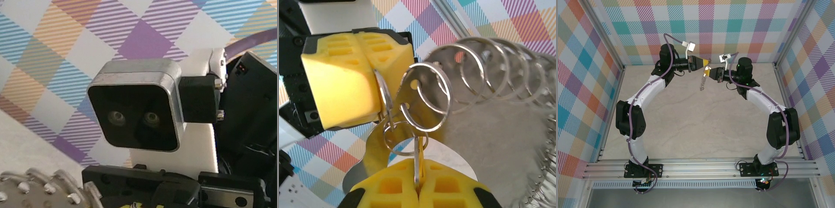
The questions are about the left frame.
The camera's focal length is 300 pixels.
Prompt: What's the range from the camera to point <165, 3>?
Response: 621 millimetres

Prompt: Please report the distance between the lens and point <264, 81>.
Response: 203 millimetres

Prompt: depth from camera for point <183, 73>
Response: 144 millimetres

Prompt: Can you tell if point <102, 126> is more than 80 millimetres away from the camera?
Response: yep

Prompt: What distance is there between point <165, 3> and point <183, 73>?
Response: 515 millimetres

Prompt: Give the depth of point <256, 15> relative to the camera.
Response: 610 millimetres

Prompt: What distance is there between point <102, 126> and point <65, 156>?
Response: 555 millimetres

